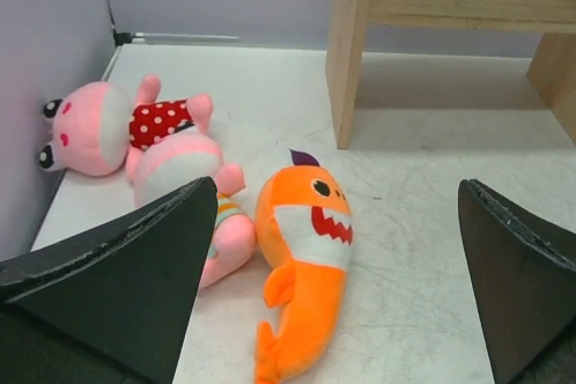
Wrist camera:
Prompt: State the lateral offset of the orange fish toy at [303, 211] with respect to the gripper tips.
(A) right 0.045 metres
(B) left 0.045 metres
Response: B

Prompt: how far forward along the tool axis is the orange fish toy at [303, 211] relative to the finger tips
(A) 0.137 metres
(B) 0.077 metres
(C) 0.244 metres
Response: A

